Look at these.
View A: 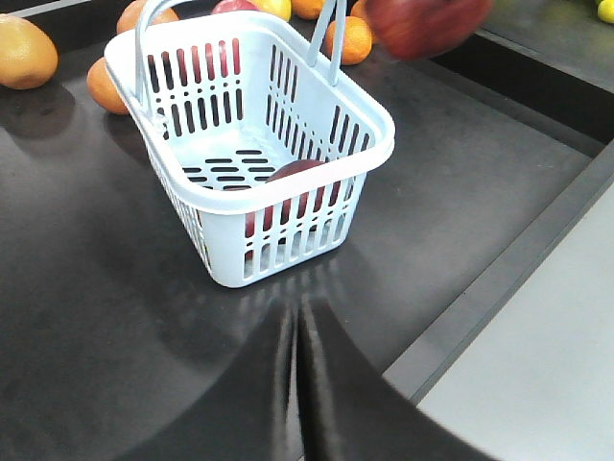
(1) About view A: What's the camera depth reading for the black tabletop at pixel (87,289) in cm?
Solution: 45.3
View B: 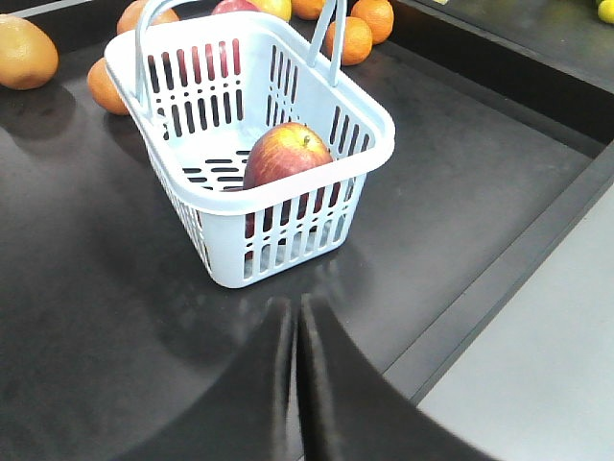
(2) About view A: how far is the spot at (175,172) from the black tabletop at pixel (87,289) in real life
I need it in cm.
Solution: 18.1
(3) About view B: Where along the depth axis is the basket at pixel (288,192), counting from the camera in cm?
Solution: 36.2
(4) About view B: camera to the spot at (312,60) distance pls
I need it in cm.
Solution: 47.7
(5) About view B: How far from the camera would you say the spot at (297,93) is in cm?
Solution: 51.5
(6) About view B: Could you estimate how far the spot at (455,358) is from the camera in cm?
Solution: 38.7
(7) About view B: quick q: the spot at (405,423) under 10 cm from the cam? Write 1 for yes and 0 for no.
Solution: 1
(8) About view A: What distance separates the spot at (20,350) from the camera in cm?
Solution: 40.7
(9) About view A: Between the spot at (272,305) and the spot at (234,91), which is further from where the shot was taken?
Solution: spot at (234,91)
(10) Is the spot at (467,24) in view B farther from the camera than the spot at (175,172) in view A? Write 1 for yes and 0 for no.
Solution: 1
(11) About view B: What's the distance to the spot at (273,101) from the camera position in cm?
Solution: 56.9
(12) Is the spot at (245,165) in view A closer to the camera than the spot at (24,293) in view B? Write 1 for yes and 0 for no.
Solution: 0
